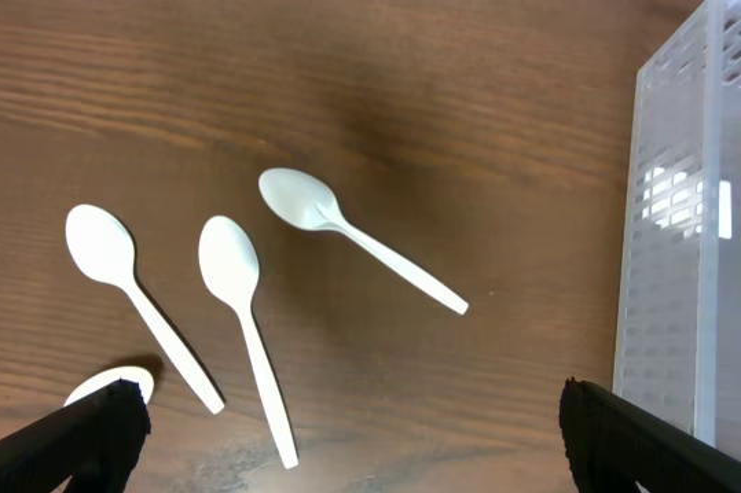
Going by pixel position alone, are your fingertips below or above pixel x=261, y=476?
The fingertips appear above pixel x=261, y=476 in the photo.
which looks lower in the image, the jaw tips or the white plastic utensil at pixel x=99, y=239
The jaw tips are lower in the image.
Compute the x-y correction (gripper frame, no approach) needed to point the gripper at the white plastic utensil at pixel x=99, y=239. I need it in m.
You'd move 0.166 metres to the left and 0.053 metres down.
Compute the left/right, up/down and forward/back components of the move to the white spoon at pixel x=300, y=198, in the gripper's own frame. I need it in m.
In the end effector's own frame, reaching the white spoon at pixel x=300, y=198 takes a move of 0.033 metres to the left, 0.033 metres down and 0.223 metres forward.
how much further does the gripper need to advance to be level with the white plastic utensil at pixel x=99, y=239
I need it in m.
0.198 metres ahead.
